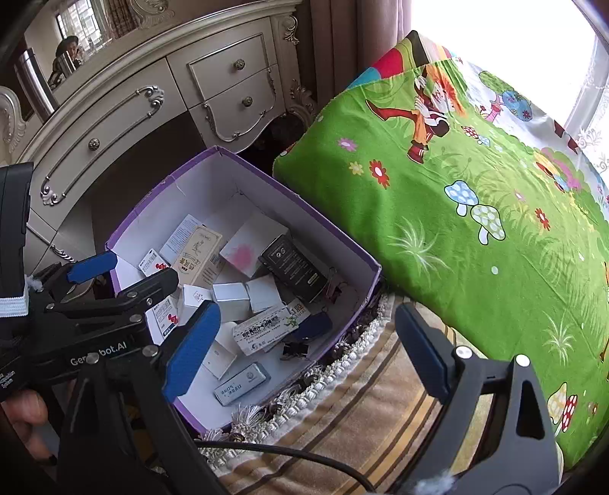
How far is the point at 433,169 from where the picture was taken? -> 271 mm.
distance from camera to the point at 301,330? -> Maybe 269 mm.
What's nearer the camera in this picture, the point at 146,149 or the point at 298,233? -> I'd say the point at 298,233.
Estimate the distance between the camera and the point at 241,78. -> Close to 461 mm.
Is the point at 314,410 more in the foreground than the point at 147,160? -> yep
